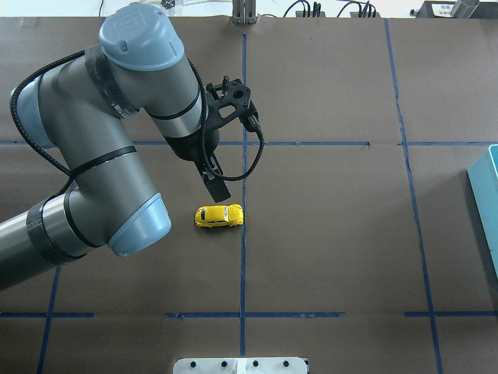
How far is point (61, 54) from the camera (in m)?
0.986
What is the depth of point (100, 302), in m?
0.763
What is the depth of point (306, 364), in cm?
71.8
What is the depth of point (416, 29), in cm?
103.0
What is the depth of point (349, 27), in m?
1.031
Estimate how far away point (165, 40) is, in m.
0.369
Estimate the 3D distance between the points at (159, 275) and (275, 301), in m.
0.255
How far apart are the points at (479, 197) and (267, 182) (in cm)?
48.7
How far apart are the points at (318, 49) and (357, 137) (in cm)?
28.8
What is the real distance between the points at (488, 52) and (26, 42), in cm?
127.3
